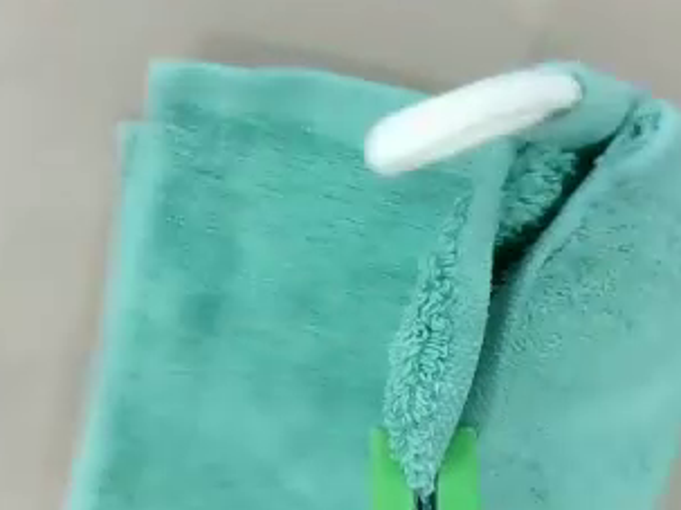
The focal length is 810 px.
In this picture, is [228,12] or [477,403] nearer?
[477,403]

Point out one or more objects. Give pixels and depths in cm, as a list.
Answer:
- green towel [261, 356]: 26.8 cm

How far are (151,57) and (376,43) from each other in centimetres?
7.6

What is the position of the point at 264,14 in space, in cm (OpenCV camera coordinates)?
(-2.6, -7.9, 26.2)

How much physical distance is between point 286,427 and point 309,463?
15 mm

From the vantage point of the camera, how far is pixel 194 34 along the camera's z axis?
0.870ft

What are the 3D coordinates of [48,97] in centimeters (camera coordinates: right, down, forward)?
(-10.3, -5.5, 27.3)

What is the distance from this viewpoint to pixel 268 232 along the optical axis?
262mm

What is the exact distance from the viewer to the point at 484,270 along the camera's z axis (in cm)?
13.4

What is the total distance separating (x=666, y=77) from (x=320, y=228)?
0.124m

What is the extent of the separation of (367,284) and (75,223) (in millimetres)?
105

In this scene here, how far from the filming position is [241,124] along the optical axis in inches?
10.07

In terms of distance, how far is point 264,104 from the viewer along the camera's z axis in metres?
0.253

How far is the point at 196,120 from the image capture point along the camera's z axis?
10.12 inches

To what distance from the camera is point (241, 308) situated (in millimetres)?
266

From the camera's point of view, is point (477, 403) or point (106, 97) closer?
point (477, 403)

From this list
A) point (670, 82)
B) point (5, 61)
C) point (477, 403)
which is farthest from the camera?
point (5, 61)

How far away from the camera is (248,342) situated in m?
0.268
